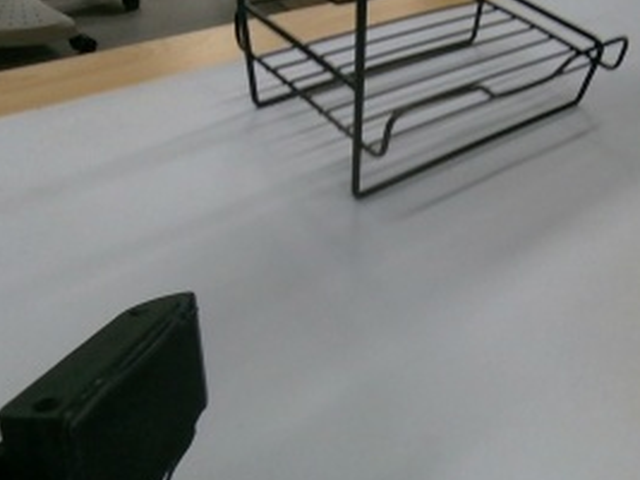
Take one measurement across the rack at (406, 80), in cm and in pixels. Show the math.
Physical size ≈ 23.3 cm
Opposite edges: (252, 96), (581, 96)
Size in the image = 581 − 252 = 329 px
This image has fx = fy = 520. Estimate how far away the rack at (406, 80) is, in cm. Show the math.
Distance = focal length × physical size / size in the image = 520 × 23.3 / 329 = 36.8 cm
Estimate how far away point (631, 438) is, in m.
0.199
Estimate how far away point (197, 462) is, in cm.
17.9
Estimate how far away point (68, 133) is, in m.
0.294
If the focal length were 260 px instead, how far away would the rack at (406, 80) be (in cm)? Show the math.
Distance = focal length × physical size / size in the image = 260 × 23.3 / 329 = 18.4 cm
